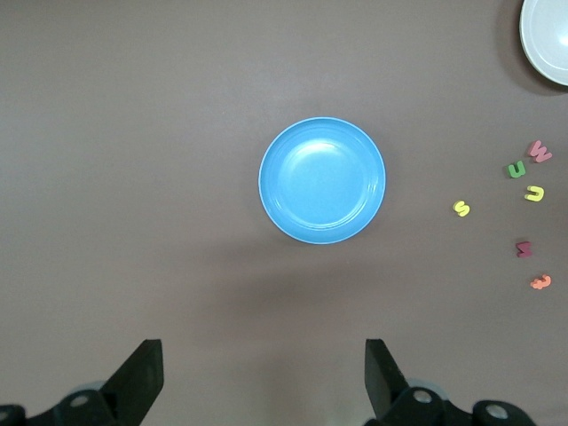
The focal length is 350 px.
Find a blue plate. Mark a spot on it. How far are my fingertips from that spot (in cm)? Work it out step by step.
Where the fingertips would meet: pixel (265, 346), depth ≈ 16.4 cm
Blue plate: pixel (322, 177), depth ≈ 55.3 cm
Ahead = object depth − fingertip depth = 55.3 − 16.4 = 38.9 cm
Right of the fingertips ≈ 6.8 cm
Down from the fingertips ≈ -12.6 cm
Distance = √(ahead² + right² + down²) = √(38.9² + 6.8² + (-12.6)²) = 41.5 cm
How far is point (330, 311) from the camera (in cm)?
59.5
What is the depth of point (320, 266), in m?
0.58
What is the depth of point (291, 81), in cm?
53.3
